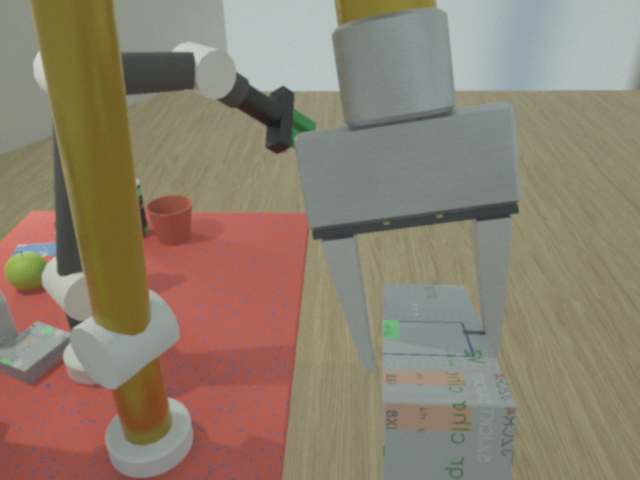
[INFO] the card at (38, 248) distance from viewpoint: 1.15 m.
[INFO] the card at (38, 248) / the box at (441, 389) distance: 1.06 m.
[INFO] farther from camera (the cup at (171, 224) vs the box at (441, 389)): The cup.
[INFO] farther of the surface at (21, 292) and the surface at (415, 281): The surface at (415, 281).
